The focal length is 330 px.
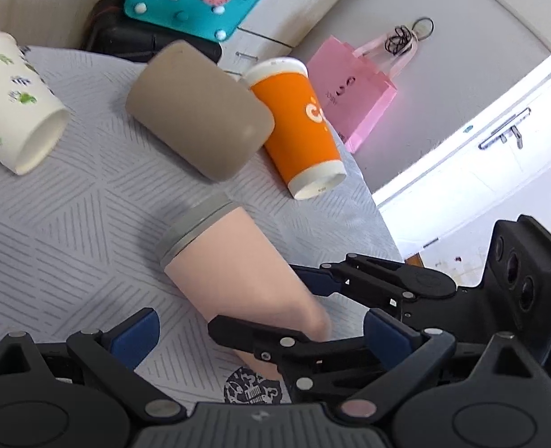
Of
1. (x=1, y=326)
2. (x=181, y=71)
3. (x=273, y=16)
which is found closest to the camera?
(x=1, y=326)

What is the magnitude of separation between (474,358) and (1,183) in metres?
0.254

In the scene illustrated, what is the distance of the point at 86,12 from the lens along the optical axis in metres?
0.651

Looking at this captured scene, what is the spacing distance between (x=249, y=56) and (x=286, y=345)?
1186mm

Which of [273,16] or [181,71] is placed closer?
[181,71]

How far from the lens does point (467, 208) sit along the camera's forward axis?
1416 millimetres

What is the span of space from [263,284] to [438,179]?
1015 millimetres

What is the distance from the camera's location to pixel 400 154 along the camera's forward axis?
0.904 m

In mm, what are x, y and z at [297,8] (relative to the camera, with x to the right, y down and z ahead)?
(85, -747, 983)

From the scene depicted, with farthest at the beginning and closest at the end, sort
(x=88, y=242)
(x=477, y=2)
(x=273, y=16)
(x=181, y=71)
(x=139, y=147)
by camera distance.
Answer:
(x=273, y=16) > (x=477, y=2) > (x=139, y=147) > (x=181, y=71) > (x=88, y=242)

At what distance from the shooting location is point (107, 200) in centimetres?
20.6

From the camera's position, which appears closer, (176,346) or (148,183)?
(176,346)

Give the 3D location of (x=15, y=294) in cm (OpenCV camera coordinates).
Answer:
(-14.2, 3.8, 13.9)

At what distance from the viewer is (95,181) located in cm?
20.7

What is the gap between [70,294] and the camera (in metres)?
0.161

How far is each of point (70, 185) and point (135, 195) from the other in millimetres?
49

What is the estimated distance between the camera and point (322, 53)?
3.195 feet

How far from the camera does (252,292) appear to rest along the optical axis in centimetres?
17.4

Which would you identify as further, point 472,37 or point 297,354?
point 472,37

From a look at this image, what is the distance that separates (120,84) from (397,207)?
103.0 cm

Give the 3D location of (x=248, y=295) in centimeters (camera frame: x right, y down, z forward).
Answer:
(-1.4, 3.8, 17.3)

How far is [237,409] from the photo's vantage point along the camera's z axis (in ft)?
0.190

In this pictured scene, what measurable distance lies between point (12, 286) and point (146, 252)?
9.2 cm
